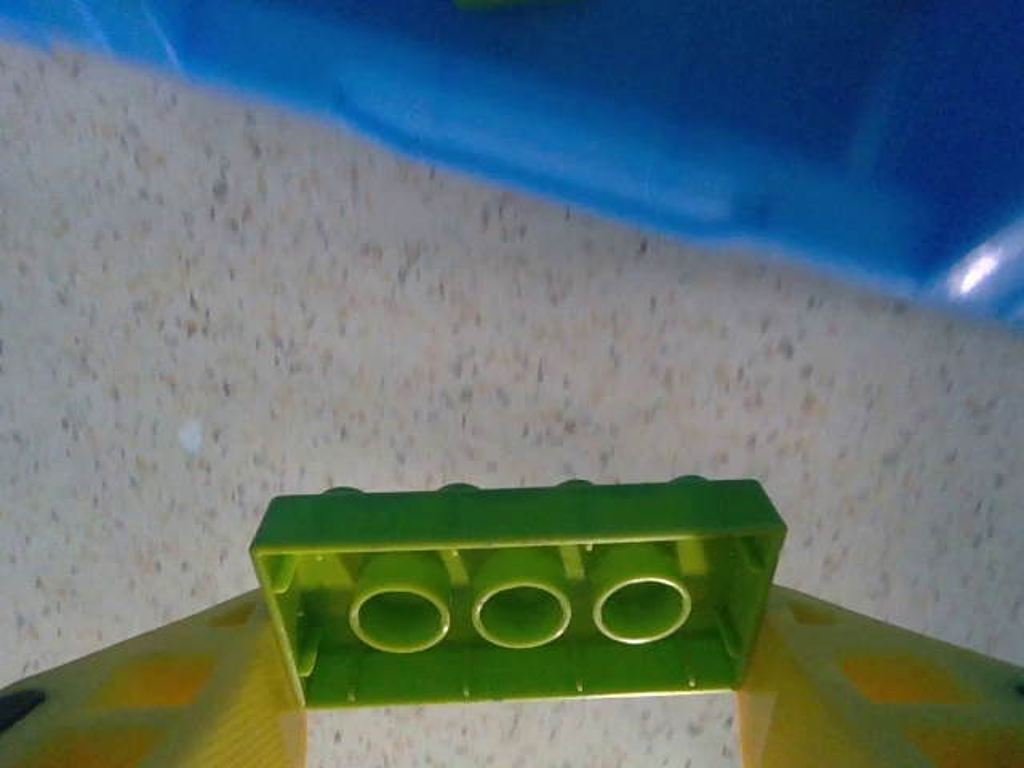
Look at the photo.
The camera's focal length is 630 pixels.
Measured against the low blue plastic tray at pixel [840, 136], the lime green lego at pixel [460, 592] falls to the left in the image.
Looking at the image, the lime green lego at pixel [460, 592] is positioned relative to the low blue plastic tray at pixel [840, 136] in this vertical direction: down.
the depth move for the lime green lego at pixel [460, 592] to reach the low blue plastic tray at pixel [840, 136], relative to the camera, is farther
